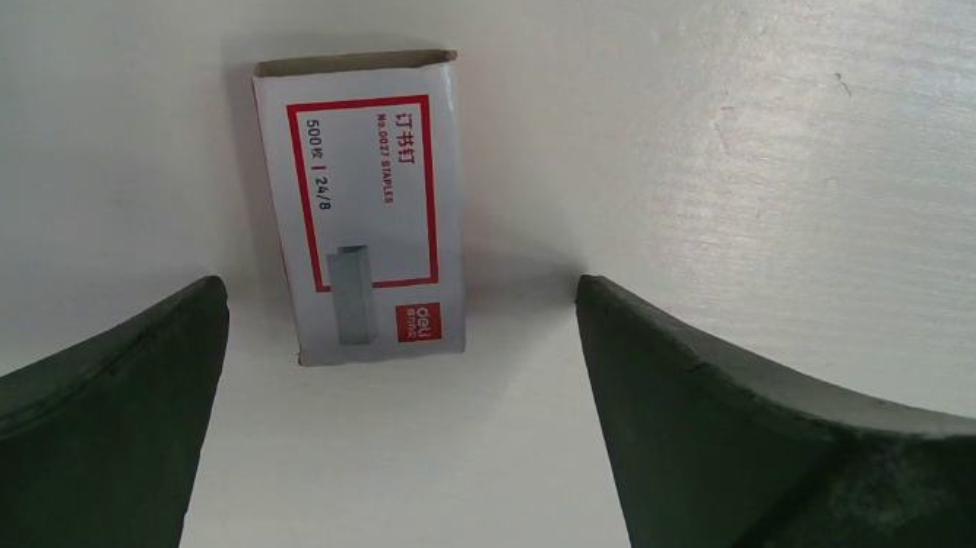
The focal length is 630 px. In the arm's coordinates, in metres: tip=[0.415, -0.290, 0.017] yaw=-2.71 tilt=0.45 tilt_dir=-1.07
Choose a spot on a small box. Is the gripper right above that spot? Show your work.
Small box: pixel (360, 108)
Going straight down, the gripper lands at: (400, 290)
Error right in the picture ≈ -0.007 m
Error up in the picture ≈ 0.047 m
Picture right, in the arm's axes = (cos(yaw), sin(yaw)) = (cos(-2.71), sin(-2.71)) = (-0.908, -0.418)
Picture up, in the arm's axes = (-sin(yaw), cos(yaw)) = (0.418, -0.908)
Move = error right × picture right + error up × picture up = -0.007 × (-0.908, -0.418) + 0.047 × (0.418, -0.908) = (0.026, -0.040) m
Goal = tip + move = (0.415, -0.290) + (0.026, -0.040) = (0.441, -0.330) m
Length of the move = √(0.026² + (-0.040)²) = 0.048 m
Lined up (within 0.02 m)? 0.048 ≥ 0.02, so no
